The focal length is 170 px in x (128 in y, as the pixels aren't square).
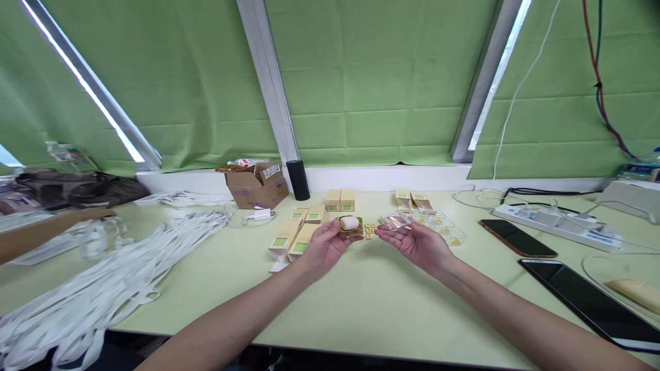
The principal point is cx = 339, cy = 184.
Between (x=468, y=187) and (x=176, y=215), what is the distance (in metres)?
1.23

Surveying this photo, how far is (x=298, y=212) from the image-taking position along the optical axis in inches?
20.99

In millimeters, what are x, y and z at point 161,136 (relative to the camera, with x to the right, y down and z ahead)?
(-899, -320, 833)

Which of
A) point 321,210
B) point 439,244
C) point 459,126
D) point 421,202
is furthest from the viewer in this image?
point 459,126

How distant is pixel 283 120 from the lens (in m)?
0.69

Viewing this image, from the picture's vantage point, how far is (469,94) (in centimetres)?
60.0

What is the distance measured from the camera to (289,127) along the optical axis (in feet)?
2.30

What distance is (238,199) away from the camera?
2.115 feet

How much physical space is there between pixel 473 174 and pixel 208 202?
114.8 centimetres

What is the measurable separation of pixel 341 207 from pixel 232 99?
710 millimetres

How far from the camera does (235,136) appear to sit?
75.7cm

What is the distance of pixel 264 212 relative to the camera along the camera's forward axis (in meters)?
0.59

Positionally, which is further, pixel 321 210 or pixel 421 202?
pixel 421 202

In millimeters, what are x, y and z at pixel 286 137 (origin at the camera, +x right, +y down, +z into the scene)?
(-232, -268, 721)

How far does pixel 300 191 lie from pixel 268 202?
13.8cm

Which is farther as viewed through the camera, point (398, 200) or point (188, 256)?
point (398, 200)

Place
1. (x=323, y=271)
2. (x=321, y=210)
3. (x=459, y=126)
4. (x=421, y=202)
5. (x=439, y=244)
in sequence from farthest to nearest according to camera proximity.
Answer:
(x=459, y=126) → (x=421, y=202) → (x=321, y=210) → (x=323, y=271) → (x=439, y=244)

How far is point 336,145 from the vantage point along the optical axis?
0.76m

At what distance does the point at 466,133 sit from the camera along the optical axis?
0.67 m

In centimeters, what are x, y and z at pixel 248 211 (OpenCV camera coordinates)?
(-35.6, 14.6, 64.8)

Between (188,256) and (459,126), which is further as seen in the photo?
(459,126)

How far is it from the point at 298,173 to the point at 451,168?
2.134 ft

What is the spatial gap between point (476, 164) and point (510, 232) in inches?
23.33
